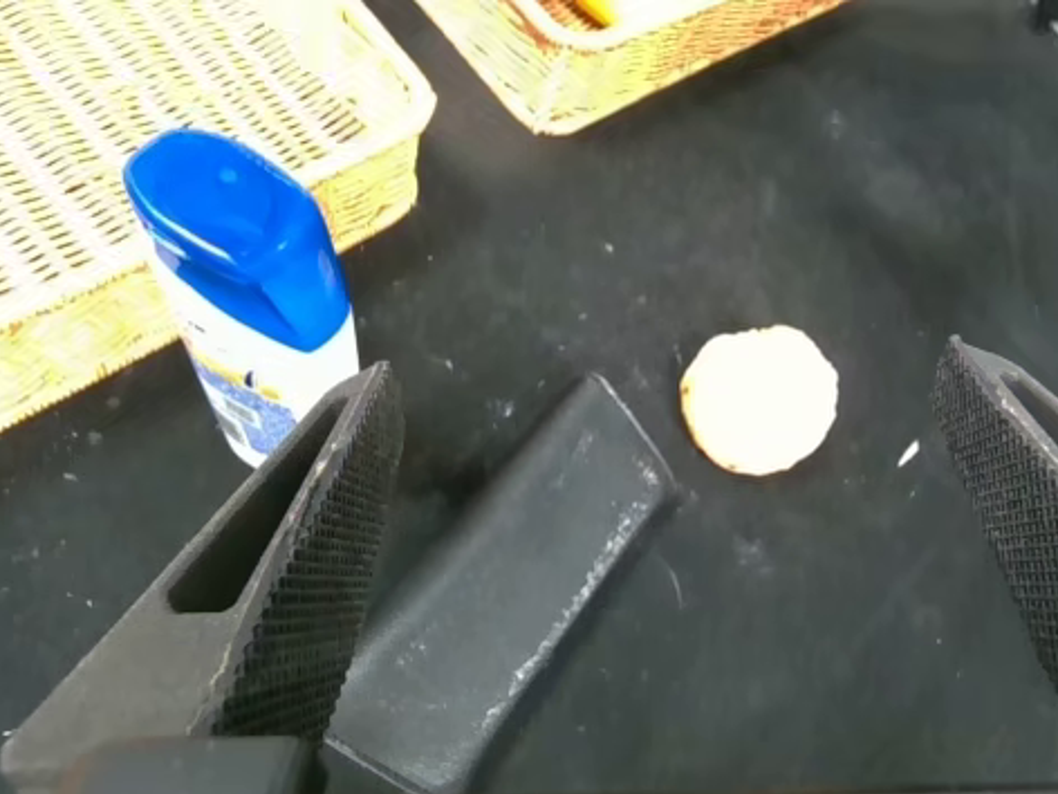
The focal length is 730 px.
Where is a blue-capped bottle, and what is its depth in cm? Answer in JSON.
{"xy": [247, 261], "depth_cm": 16.9}
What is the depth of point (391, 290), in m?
0.354
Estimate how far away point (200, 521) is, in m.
0.289
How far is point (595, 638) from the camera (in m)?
0.320
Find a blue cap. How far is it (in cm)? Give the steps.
Pixel: (231, 220)
Endpoints: (199, 290), (285, 175)
Size in the image = √((285 − 199)² + (290 − 175)²) = 144 px
Actual size ≈ 3.5 cm
Distance from the camera = focal length × actual size ÷ size in the image = 730 × 3.5 ÷ 144 = 17.7 cm
